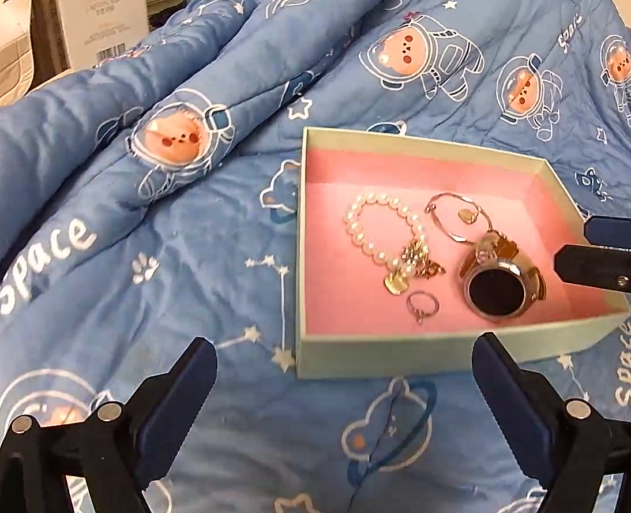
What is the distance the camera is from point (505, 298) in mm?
185

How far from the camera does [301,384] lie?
0.542 ft

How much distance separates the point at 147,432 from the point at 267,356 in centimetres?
10.5

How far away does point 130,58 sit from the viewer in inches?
8.02

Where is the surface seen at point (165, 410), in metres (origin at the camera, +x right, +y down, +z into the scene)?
(-0.039, 0.039, 0.078)

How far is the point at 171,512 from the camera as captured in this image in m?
0.113

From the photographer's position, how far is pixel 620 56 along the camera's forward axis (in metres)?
0.269

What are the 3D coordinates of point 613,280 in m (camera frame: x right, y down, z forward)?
(0.128, 0.012, 0.113)

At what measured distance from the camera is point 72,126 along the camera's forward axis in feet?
0.531

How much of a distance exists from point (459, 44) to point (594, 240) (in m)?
0.197

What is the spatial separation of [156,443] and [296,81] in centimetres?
25.3

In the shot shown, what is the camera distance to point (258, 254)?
21.1 cm

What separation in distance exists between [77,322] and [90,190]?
77 mm

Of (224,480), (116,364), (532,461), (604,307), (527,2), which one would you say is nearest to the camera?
(532,461)

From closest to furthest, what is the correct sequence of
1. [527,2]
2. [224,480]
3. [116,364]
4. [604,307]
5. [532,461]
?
[532,461] < [224,480] < [116,364] < [604,307] < [527,2]

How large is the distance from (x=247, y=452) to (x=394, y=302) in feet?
0.384

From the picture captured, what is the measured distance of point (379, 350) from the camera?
0.143 meters

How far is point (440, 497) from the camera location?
0.132 meters

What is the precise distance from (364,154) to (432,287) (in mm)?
103

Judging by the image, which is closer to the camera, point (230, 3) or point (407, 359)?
point (407, 359)

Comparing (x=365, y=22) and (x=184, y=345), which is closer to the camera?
(x=184, y=345)

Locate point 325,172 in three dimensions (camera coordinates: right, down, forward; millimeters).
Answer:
(7, -61, 252)
